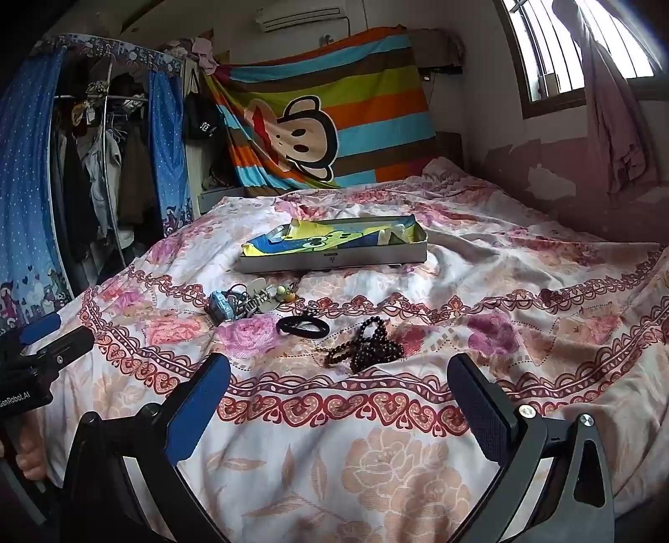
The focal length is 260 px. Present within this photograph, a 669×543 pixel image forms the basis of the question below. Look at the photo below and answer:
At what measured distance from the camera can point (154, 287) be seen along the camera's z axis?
383 millimetres

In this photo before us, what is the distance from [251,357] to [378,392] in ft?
0.497

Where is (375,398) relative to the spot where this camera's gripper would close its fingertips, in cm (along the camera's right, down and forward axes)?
(2.6, 4.5, 3.5)

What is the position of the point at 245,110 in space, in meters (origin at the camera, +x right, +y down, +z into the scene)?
(-0.649, -1.220, 1.451)

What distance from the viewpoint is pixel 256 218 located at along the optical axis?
735mm

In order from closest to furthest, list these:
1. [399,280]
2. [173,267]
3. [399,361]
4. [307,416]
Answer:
[307,416]
[399,361]
[399,280]
[173,267]

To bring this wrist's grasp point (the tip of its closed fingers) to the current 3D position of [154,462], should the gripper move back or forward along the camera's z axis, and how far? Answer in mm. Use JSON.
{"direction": "back", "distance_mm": 88}

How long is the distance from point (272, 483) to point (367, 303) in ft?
0.825

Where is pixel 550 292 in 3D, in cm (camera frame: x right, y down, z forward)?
(30.0, 1.5, 26.8)

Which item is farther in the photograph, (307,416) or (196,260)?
(196,260)

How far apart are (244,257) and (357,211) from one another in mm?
578

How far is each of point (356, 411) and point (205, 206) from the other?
70.59 inches

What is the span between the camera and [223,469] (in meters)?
0.118

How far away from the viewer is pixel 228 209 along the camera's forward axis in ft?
2.935

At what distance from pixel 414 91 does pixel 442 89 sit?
0.298 metres

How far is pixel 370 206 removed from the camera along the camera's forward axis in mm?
1094

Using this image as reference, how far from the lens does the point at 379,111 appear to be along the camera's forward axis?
5.046 ft

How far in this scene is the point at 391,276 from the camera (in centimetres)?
40.4

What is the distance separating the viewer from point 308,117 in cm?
154.2

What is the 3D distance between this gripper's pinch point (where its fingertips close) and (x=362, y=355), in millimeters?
119

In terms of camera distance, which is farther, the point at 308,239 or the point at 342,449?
the point at 308,239

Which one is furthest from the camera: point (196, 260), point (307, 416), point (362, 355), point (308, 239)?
point (308, 239)

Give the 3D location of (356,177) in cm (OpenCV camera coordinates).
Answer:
(14.5, -75.4, 174.3)

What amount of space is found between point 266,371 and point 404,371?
0.120 meters

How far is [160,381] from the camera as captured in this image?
0.660ft

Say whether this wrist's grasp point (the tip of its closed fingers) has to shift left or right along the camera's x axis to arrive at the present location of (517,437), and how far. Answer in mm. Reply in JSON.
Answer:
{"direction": "right", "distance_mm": 53}

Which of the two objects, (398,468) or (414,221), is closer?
(398,468)
